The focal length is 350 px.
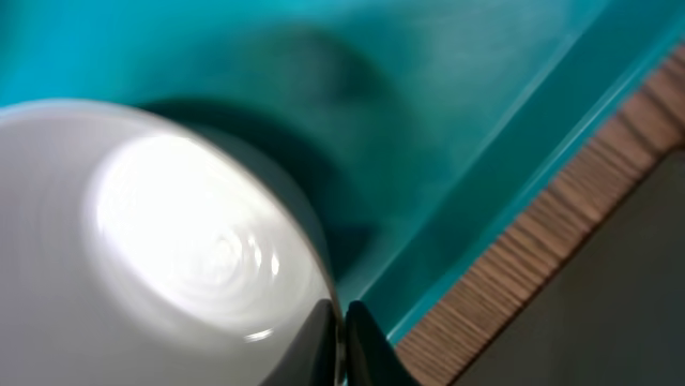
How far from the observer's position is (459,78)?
0.11 m

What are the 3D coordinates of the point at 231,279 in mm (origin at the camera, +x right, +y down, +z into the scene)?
(-40, 33, 129)

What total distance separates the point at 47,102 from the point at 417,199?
0.14 meters

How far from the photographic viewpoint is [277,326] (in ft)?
0.43

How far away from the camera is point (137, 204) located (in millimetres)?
124

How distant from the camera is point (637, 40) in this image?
89 millimetres

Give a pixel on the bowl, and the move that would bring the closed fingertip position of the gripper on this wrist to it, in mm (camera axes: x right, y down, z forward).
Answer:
(161, 236), offset (-65, -18, 32)

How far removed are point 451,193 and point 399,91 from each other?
0.04 meters

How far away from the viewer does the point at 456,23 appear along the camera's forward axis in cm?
10.2

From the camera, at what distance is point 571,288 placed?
4.59 inches

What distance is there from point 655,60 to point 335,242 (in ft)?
0.35

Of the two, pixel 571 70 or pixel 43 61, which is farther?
pixel 43 61

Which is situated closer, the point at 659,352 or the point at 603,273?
the point at 659,352

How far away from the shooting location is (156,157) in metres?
0.12

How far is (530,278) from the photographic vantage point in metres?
0.13

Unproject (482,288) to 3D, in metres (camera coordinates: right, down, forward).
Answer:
(0.054, 0.037, 0.131)

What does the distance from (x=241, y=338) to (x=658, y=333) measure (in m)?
0.13
